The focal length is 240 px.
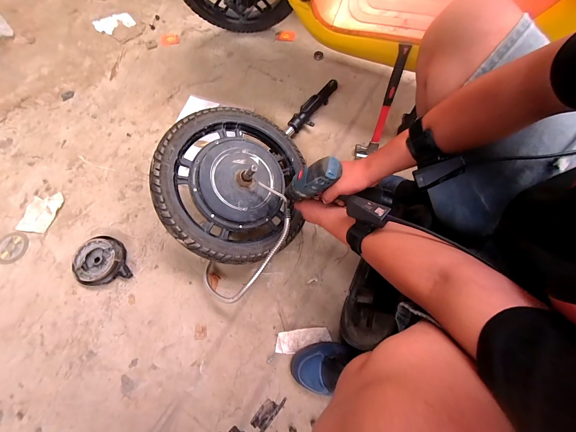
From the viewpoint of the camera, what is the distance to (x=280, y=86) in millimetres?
858

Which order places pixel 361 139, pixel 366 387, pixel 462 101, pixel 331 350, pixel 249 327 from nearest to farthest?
pixel 366 387 → pixel 462 101 → pixel 331 350 → pixel 249 327 → pixel 361 139

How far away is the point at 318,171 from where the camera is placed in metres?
0.425

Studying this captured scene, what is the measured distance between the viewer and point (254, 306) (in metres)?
0.623

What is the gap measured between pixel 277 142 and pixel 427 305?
0.518 meters

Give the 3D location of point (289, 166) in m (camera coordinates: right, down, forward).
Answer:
(0.005, -0.135, 0.664)

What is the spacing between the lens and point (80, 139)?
2.640ft

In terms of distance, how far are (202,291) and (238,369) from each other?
207 mm

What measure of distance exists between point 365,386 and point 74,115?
1135mm

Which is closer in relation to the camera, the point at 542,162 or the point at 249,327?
the point at 542,162

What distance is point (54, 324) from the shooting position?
626 mm

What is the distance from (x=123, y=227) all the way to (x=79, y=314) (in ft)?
0.787

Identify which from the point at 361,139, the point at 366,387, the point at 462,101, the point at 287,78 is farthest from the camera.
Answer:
the point at 287,78

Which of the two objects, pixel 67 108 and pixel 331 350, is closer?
pixel 331 350

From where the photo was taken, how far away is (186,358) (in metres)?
0.591

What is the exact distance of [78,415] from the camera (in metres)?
0.566

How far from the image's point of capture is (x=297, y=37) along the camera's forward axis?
3.145 feet

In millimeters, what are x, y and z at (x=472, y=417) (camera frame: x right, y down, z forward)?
(122, 133, 160)

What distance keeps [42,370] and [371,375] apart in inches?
32.27

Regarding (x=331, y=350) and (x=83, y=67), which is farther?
(x=83, y=67)

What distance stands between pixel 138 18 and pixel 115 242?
3.153ft

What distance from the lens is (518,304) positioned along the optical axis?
21.5 centimetres

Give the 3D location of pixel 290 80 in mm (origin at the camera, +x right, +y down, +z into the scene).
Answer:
(10, -484, 870)
